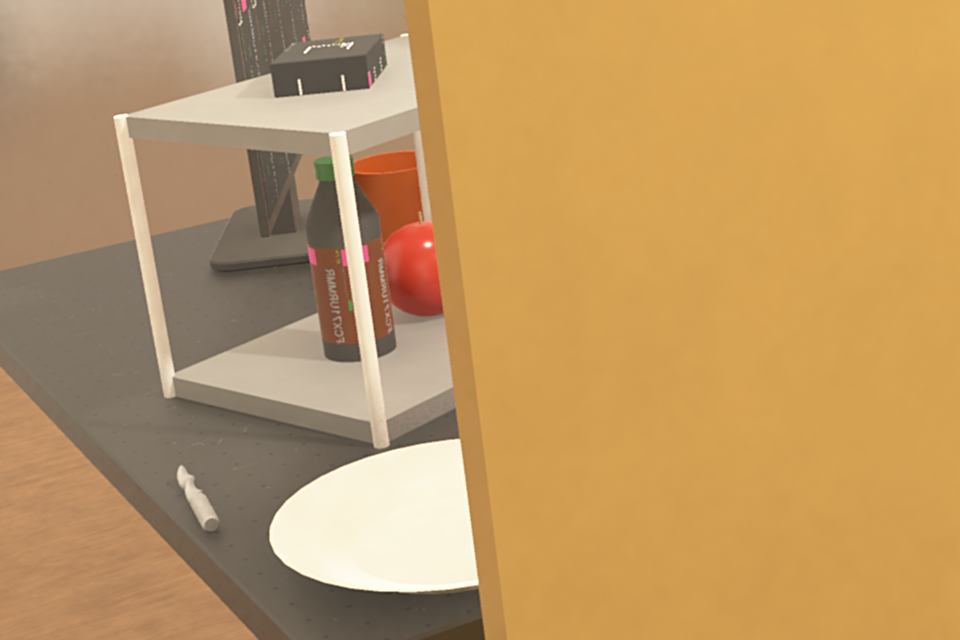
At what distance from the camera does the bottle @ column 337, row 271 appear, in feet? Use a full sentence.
The distance from the camera to the bottle @ column 337, row 271 is 4.4 feet.
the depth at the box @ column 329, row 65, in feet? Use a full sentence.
By my estimate, the box @ column 329, row 65 is 4.3 feet from the camera.
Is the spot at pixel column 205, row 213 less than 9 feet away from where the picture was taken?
No
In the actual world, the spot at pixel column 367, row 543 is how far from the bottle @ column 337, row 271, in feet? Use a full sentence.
In the real scene, the spot at pixel column 367, row 543 and the bottle @ column 337, row 271 are separated by 1.0 feet, point to point.
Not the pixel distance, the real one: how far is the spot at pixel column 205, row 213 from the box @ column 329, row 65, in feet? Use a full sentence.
A string stretched from the spot at pixel column 205, row 213 to the box @ column 329, row 65 would measure 11.1 feet.
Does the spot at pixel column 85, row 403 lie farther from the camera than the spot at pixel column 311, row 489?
Yes
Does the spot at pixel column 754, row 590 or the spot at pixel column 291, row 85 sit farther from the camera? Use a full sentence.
Comparing the spot at pixel column 754, row 590 with the spot at pixel column 291, row 85, the object at greater depth is the spot at pixel column 291, row 85.
